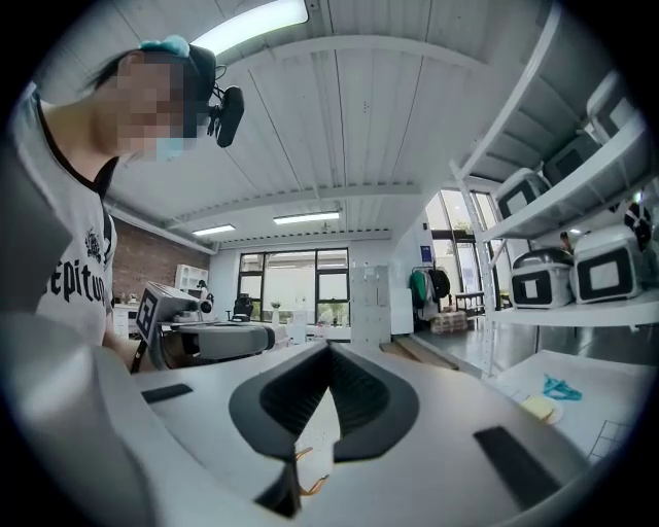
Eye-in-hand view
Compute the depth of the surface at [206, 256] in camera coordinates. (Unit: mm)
Maybe 4147 millimeters.
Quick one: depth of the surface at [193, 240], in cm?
It's about 333.5 centimeters away.
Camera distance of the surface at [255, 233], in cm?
383.8 centimeters or so.
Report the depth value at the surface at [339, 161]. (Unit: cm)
Approximately 178.4 centimeters.
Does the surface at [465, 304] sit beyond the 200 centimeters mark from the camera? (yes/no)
yes
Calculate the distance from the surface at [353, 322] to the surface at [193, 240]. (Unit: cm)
About 454.0 centimeters, straight-line.
